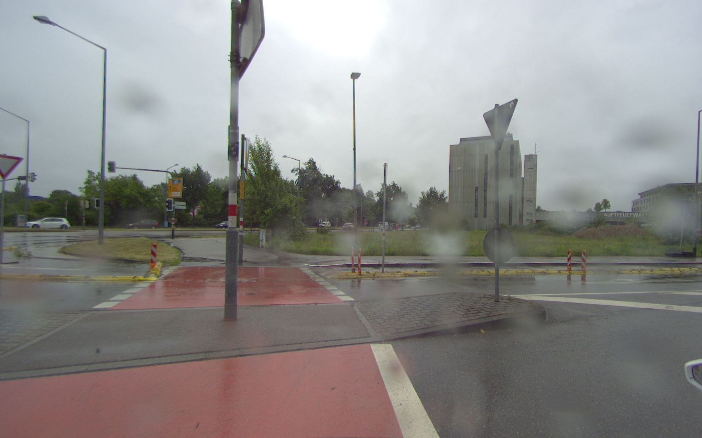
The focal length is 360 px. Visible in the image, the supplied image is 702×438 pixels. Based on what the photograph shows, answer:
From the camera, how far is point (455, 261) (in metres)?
14.4

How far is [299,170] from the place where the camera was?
51523 millimetres

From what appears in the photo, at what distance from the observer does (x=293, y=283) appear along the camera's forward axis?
70.4 ft

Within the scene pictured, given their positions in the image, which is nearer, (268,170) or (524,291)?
(524,291)

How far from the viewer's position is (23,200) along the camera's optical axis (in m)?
32.5

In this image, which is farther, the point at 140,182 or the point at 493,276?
the point at 140,182

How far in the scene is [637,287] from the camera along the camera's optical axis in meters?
8.27

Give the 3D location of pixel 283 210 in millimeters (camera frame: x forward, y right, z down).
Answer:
(20960, -4100, -640)

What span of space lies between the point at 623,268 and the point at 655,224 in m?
24.3

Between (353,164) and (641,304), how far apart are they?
12.4 meters

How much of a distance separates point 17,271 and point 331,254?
10.4m

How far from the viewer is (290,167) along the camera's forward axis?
51106 mm

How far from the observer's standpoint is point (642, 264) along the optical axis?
46.4 ft

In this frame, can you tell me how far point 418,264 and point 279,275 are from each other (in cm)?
1026

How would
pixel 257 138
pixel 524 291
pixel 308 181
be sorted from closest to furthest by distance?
pixel 524 291, pixel 257 138, pixel 308 181

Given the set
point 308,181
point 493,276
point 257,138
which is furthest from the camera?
point 308,181

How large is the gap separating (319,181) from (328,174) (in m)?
2.88

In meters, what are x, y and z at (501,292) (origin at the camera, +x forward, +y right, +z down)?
(7.26, 2.98, 1.37)

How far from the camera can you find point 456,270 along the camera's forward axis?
11194 mm

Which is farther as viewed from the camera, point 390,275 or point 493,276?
point 390,275

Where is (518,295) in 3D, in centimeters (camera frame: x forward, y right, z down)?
(718, 328, 142)

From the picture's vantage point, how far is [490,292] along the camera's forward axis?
21.1 feet

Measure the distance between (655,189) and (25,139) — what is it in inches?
1660
